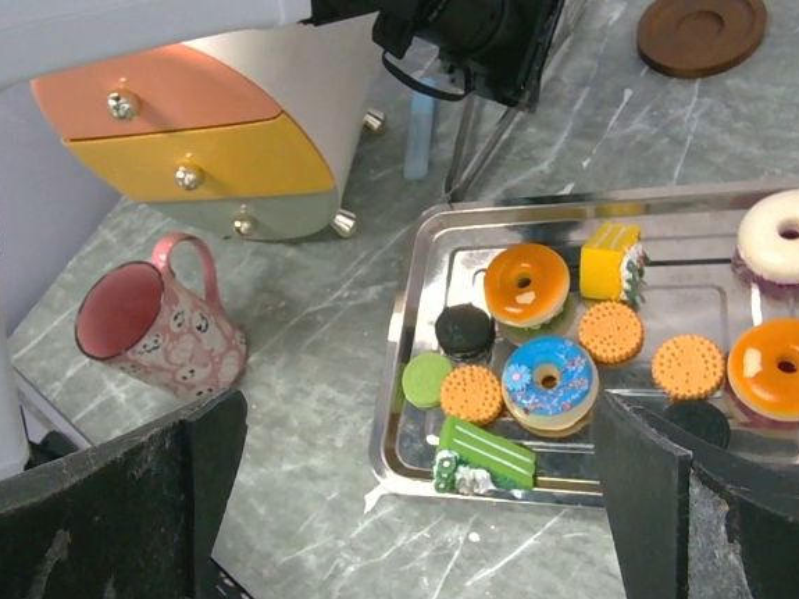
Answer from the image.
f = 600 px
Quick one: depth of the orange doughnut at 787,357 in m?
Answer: 0.392 metres.
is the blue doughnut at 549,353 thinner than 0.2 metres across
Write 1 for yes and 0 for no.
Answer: 1
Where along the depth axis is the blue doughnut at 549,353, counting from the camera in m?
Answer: 0.438 metres.
